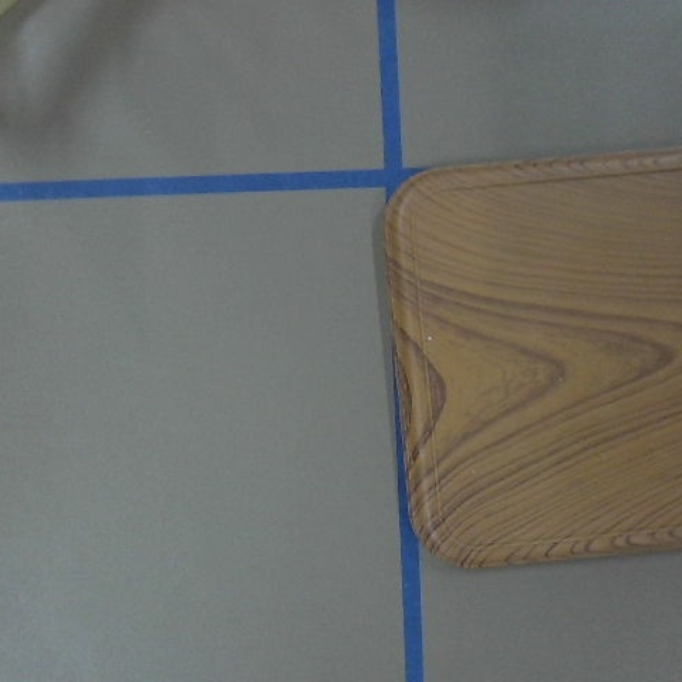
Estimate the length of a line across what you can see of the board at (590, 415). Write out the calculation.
True size ~ 21.0 cm
Edge pixels: (568, 159), (602, 554)
Size in the image = sqrt((602 - 568)**2 + (554 - 159)**2) = 396 px
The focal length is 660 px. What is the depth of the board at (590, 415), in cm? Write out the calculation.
Depth = focal length * true size / size in the image = 660 * 21.0 / 396 = 35.0 cm
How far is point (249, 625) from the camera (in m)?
0.358
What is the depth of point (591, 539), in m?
0.349
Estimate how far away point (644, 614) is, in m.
0.359
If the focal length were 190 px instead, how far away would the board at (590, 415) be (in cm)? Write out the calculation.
Depth = focal length * true size / size in the image = 190 * 21.0 / 396 = 10.1 cm
